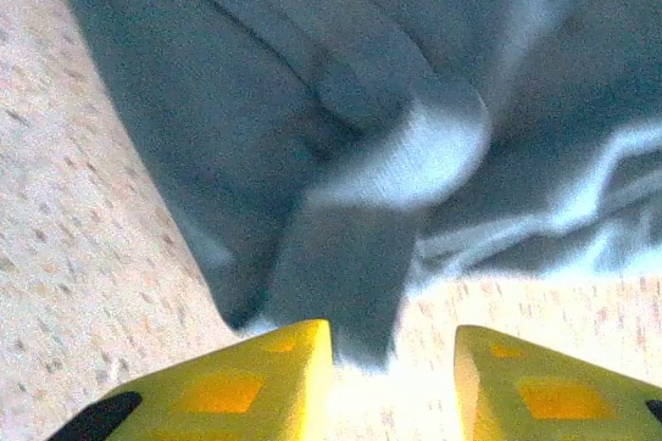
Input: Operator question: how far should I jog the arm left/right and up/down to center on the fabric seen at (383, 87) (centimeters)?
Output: Left 0.4 centimetres and up 2.6 centimetres.
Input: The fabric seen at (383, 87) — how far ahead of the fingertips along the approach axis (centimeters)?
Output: 9.1 centimetres.
